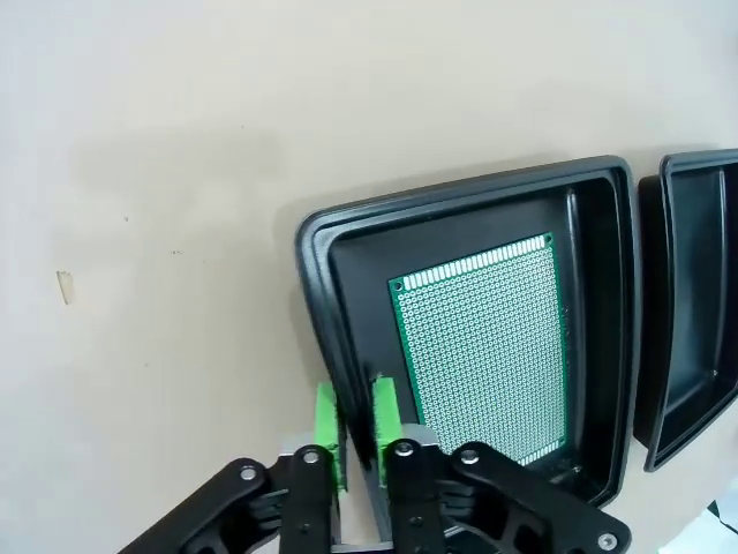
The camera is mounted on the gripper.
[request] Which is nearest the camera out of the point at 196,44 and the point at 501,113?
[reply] the point at 196,44
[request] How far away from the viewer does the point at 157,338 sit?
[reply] 13.9 centimetres
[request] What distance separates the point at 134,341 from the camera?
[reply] 13.7 centimetres
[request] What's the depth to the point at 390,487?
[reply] 8.9 centimetres
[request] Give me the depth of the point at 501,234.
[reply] 16.6 centimetres
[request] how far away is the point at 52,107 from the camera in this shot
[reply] 11.3 centimetres
